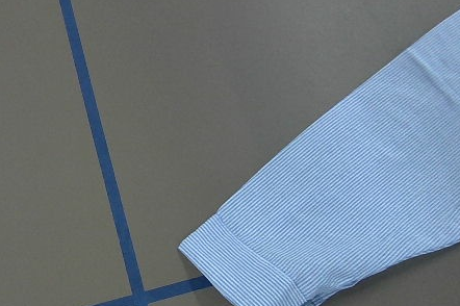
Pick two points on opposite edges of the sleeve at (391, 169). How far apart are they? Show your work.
Actual size: about 15.2 cm
Opposite edges: (339, 103), (450, 244)
Size in pixels = sqrt((450 - 339)^2 + (244 - 103)^2) = 179 px
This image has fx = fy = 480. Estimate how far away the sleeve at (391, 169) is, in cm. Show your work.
Distance from the camera = focal length * actual size / size in pixels = 480 * 15.2 / 179 = 40.8 cm
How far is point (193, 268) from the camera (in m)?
0.39
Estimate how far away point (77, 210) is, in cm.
39.3
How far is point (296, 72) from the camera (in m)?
0.44
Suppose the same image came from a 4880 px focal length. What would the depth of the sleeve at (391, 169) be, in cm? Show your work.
Distance from the camera = focal length * actual size / size in pixels = 4880 * 15.2 / 179 = 414.4 cm
